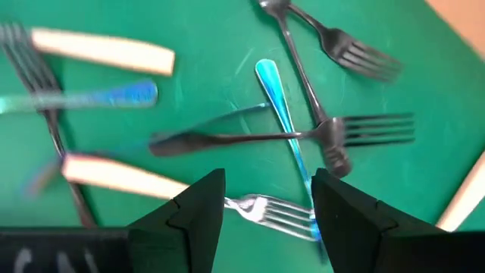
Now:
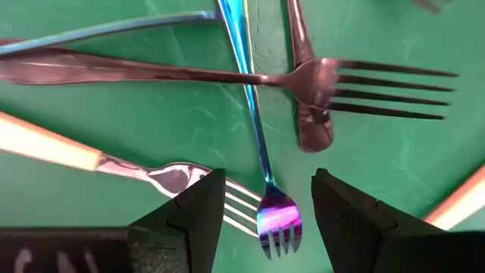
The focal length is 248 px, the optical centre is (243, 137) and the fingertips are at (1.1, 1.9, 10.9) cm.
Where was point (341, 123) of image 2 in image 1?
[354, 155]
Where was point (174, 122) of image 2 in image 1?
[247, 168]
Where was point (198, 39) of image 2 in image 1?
[258, 118]
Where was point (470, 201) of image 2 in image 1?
[464, 204]
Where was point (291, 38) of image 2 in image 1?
[312, 109]
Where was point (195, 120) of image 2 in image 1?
[260, 166]
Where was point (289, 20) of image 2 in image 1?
[309, 99]
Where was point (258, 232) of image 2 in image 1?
[314, 238]
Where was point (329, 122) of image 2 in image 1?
[346, 155]
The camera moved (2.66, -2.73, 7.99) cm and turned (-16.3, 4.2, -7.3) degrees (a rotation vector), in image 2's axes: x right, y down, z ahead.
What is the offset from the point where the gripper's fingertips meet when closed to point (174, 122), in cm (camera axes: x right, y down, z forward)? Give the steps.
In image 1: (247, 168)
Lens distortion: small
Without the rotation = (247, 168) rotated by (16.3, -4.2, 7.3) degrees = (229, 96)
Shift in x = 229 - 174 = 55 px
Pixels from centre = 229 - 243 = -14 px
Depth = (focal length · move right - pixels from centre · move ahead) / shift = (248 · 2.66 - (-14) · 7.99) / 55 = (659.68 - (-111.86)) / 55 = 771.54 / 55 = 14.0 cm
Right of the camera = (x - centre x) · depth / focal length = (174 - 243) · 14.0 / 248 = -3.9 cm
Down from the camera = (y - centre y) · depth / focal length = (122 - 137) · 14.0 / 248 = -0.8 cm
From the fingertips = (right, down, depth) - fingertips = (-3.9, -0.8, 14.0) - (1.1, 1.9, 10.9) = (-5.0, -2.7, 3.1) cm
Would closing now pinch that exact spot? no
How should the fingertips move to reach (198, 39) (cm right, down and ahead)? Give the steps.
In image 1: (258, 118)
Lens distortion: small
Without the rotation = (258, 118) rotated by (16.3, -4.2, 7.3) degrees = (247, 45)
Shift in x = 247 - 198 = 49 px
Pixels from centre = 247 - 243 = 4 px
Depth = (focal length · move right - pixels from centre · move ahead) / shift = (248 · 2.66 - 4 · 7.99) / 49 = (659.68 - 31.96) / 49 = 627.72 / 49 = 12.8 cm
Right of the camera = (x - centre x) · depth / focal length = (198 - 243) · 12.8 / 248 = -2.3 cm
Down from the camera = (y - centre y) · depth / focal length = (39 - 137) · 12.8 / 248 = -5.1 cm
From the fingertips = (right, down, depth) - fingertips = (-2.3, -5.1, 12.8) - (1.1, 1.9, 10.9) = (-3.4, -7.0, 1.9) cm
Would closing now pinch that exact spot? no
